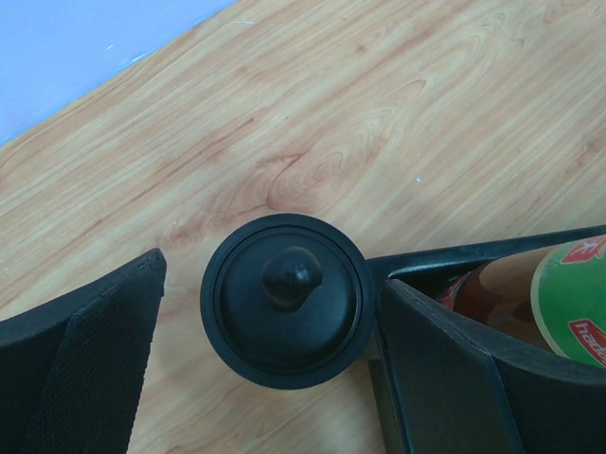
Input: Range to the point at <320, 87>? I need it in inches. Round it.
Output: The depth is 12 in.
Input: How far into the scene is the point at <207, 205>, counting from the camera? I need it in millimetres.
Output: Close to 266 mm.
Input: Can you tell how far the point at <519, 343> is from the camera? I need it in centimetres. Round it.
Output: It's 9 cm away.
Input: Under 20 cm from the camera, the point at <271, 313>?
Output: Yes.
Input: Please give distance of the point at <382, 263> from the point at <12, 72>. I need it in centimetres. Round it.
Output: Around 25 cm.
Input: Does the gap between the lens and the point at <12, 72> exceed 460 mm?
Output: No.
